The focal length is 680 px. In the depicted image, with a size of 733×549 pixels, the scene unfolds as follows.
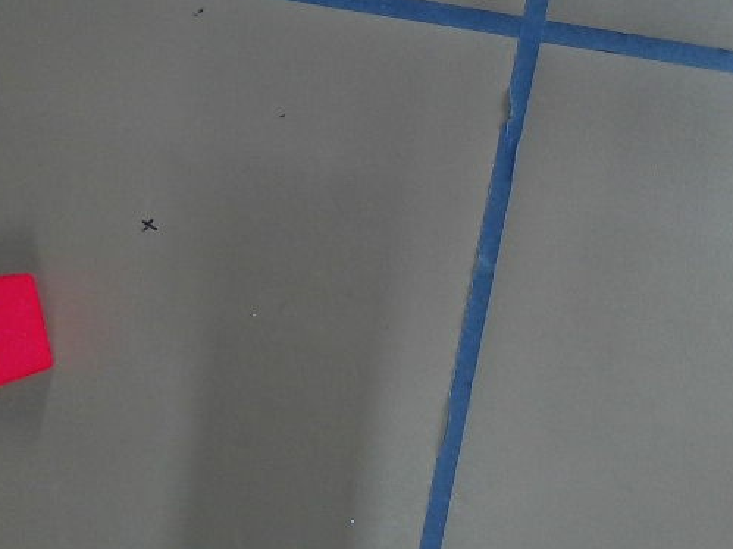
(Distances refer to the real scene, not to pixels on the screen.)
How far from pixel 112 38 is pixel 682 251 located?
29.4 cm

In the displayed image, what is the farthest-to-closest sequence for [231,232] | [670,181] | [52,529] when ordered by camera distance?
[52,529] > [231,232] > [670,181]

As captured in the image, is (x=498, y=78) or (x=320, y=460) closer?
(x=498, y=78)

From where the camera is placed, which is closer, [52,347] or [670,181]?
[670,181]

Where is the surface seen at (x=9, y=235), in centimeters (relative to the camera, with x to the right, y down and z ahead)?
(-18.1, -2.0, 35.4)

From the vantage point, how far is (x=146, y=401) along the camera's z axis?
0.352 m

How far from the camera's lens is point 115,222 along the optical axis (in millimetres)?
346

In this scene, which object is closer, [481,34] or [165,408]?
[481,34]

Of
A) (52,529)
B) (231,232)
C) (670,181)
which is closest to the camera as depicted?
(670,181)

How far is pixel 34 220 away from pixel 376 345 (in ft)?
0.604

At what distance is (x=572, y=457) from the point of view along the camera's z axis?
0.325 metres

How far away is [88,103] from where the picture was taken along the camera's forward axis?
0.343 metres

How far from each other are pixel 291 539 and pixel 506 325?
152 millimetres

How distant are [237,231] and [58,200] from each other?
93mm

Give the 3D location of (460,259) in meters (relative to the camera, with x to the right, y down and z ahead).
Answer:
(0.045, -0.007, 0.325)

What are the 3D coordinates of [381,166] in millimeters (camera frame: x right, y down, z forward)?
(7, -52, 326)

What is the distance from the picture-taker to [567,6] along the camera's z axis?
30.9cm

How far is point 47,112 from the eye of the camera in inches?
13.63

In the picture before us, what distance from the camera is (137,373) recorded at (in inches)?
13.83

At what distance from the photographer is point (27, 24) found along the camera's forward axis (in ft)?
1.129

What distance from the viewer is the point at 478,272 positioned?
324mm

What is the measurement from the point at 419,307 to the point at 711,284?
0.452ft

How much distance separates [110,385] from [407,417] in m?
0.151
